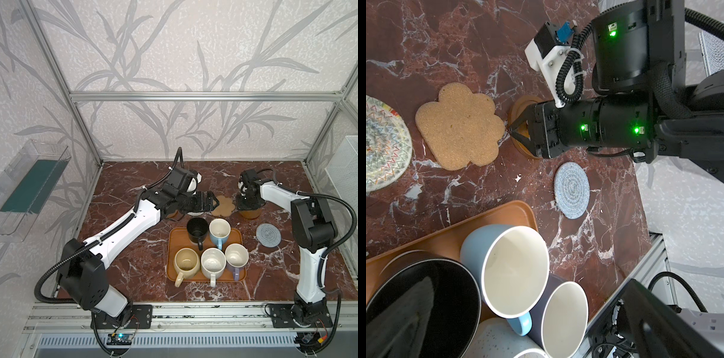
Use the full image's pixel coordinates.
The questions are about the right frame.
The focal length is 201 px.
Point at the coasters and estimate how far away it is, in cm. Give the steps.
Location: (459, 125)
Edges: (429, 147), (494, 108)
Apparent size = sqrt((494 - 429)^2 + (147 - 108)^2) = 76 px
Actual size: about 11.5 cm
Distance = focal length * actual size / apparent size = 201 * 11.5 / 76 = 30.4 cm
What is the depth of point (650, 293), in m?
0.08
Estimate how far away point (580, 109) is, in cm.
23.7
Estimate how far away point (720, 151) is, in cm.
14.9
